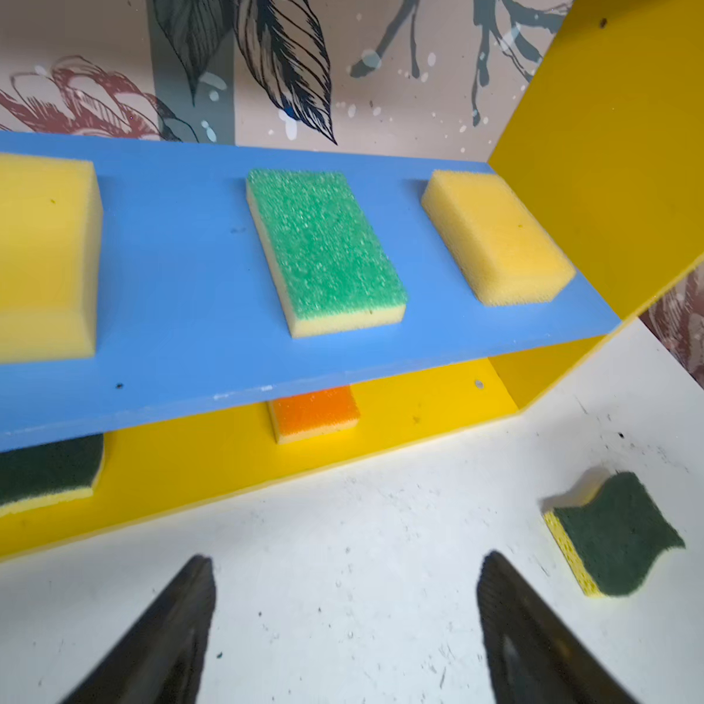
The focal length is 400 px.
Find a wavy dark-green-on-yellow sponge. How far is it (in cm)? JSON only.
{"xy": [614, 534], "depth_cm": 33.6}
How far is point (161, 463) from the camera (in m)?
0.284
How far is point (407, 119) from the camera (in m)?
0.574
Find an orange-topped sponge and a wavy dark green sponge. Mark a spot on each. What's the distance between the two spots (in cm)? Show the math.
Orange-topped sponge: pixel (325, 412), depth ≈ 32.2 cm
Wavy dark green sponge: pixel (20, 480), depth ≈ 23.7 cm
Gap in the image plane ≈ 18.0 cm
Depth gap = 32.2 − 23.7 = 8.5 cm
Straight-line distance = √(gap in the image plane² + depth gap²) = √(18.0² + 8.5²) = 19.9 cm
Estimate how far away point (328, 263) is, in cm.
22.2
